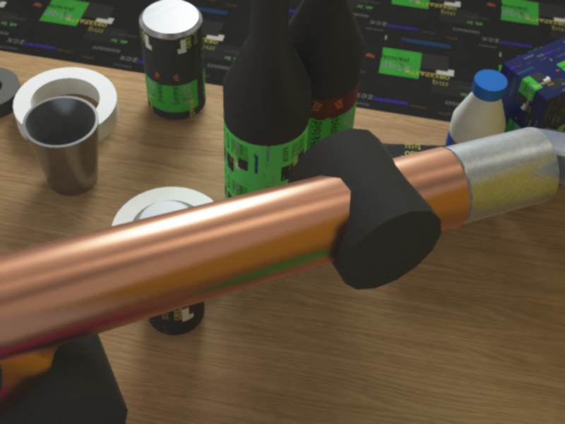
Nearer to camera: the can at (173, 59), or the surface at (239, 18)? It looks like the can at (173, 59) is nearer.
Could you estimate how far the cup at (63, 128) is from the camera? That's 0.880 m.
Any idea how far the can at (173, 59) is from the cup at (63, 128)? roughly 0.135 m
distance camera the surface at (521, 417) Maybe 0.734 m.
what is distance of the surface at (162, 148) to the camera Maybe 0.931 m.
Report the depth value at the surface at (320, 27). Close to 0.725 m.
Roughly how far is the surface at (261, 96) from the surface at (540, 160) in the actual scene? I'd say 0.226 m.
